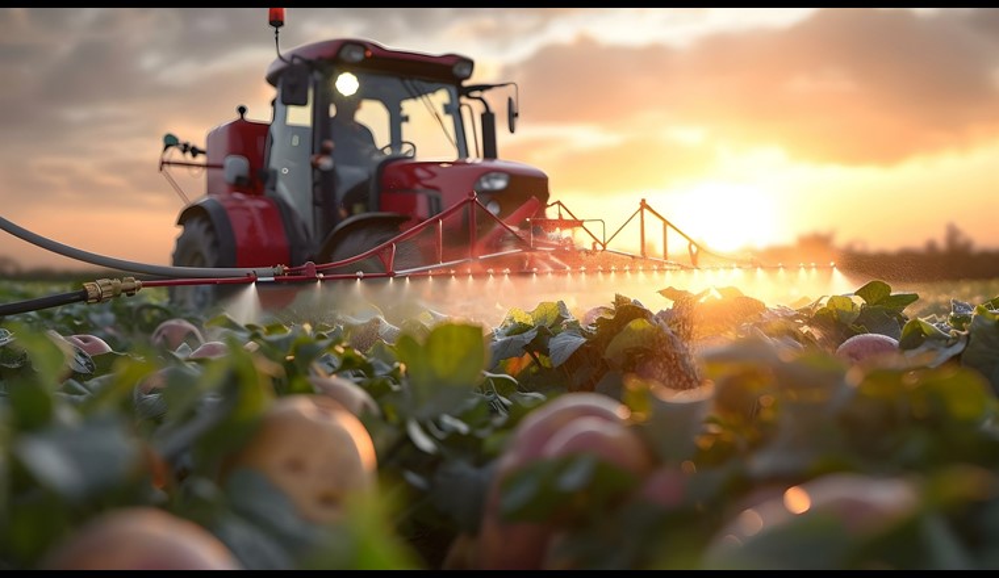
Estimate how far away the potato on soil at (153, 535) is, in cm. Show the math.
Edge pixels: (40, 565), (240, 565)
Real span ≈ 14.7 cm
Span in the image = 240 - 40 = 200 px
Focal length ≈ 940 px
Distance from the camera = focal length * real span / span in the image = 940 * 14.7 / 200 = 69.1 cm
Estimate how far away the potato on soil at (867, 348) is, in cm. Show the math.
Edge pixels: (835, 352), (898, 342)
Real span ≈ 14.4 cm
Span in the image = sqrt((898 - 835)^2 + (352 - 342)^2) = 64 px
Distance from the camera = focal length * real span / span in the image = 940 * 14.4 / 64 = 211.5 cm
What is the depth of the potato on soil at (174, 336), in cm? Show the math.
Edge pixels: (151, 337), (201, 333)
Real span ≈ 22.1 cm
Span in the image = sqrt((201 - 151)^2 + (337 - 333)^2) = 50 px
Distance from the camera = focal length * real span / span in the image = 940 * 22.1 / 50 = 415.5 cm
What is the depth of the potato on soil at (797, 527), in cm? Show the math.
Edge pixels: (703, 567), (917, 489)
Real span ≈ 17.2 cm
Span in the image = sqrt((917 - 703)^2 + (567 - 489)^2) = 228 px
Distance from the camera = focal length * real span / span in the image = 940 * 17.2 / 228 = 70.9 cm
